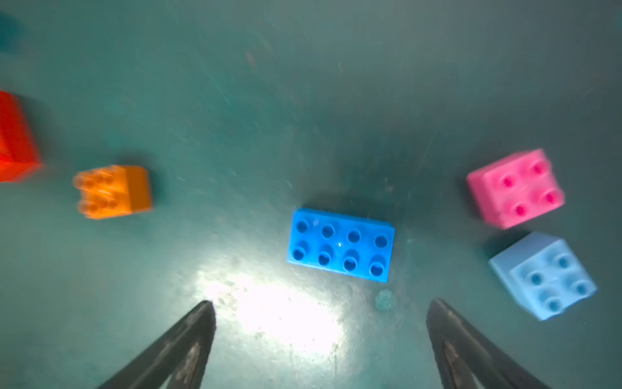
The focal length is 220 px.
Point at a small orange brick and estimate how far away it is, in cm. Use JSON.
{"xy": [115, 189], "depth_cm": 15.4}
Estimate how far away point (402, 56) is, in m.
0.148
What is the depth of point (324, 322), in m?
0.160
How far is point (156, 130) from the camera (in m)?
0.172
